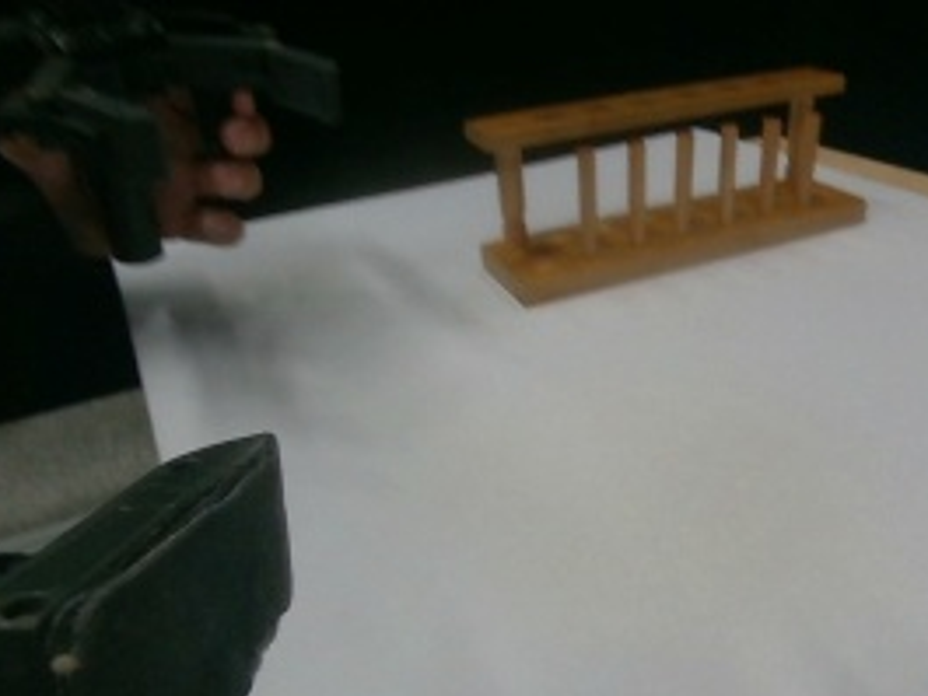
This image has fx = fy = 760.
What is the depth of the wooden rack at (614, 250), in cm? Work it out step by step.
True size ≈ 9.6 cm
Edge pixels: (651, 93), (678, 262)
Size in pixels = √((678 - 651)² + (262 - 93)²) = 171 px
Distance from the camera = focal length × true size / size in pixels = 760 × 9.6 / 171 = 42.7 cm
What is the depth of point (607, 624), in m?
0.23
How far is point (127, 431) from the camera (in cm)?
133.2
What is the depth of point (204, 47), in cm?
32.8
